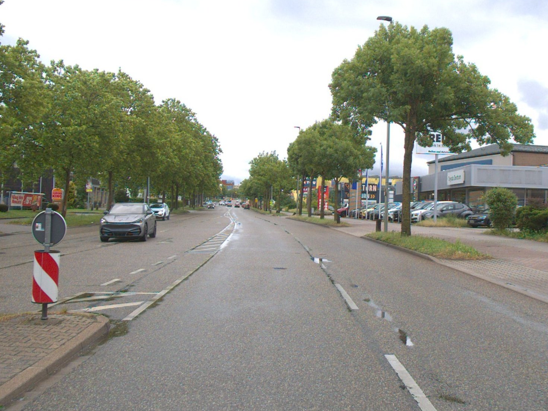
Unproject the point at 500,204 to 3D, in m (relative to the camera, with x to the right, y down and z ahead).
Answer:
(11.44, -0.04, 29.94)

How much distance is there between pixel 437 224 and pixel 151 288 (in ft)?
108

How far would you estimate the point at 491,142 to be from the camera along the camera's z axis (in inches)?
965

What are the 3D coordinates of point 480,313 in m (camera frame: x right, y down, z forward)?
(3.13, 1.56, 8.99)

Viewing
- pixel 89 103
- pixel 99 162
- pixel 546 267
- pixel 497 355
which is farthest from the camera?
pixel 89 103

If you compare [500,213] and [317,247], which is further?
[500,213]

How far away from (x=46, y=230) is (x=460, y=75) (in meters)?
26.4

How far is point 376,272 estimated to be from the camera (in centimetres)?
1442

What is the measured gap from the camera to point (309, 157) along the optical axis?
43.4 metres

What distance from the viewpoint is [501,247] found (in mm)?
21261

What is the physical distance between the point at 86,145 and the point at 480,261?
32.6 metres

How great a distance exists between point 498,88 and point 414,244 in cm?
753

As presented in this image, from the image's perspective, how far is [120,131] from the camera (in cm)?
4127

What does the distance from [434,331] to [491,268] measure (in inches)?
314

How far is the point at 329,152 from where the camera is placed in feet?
135

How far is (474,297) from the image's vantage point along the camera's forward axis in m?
10.5

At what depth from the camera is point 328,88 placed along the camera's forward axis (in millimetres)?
22413

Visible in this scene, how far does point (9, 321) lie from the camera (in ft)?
25.3

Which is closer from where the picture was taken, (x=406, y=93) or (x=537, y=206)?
(x=406, y=93)

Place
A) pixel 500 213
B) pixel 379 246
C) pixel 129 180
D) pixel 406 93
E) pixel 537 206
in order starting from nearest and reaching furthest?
1. pixel 406 93
2. pixel 379 246
3. pixel 537 206
4. pixel 500 213
5. pixel 129 180

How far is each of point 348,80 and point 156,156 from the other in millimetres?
36081

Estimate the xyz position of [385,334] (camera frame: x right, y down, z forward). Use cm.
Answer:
(140, 153, 750)

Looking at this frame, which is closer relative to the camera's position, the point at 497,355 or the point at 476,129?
the point at 497,355
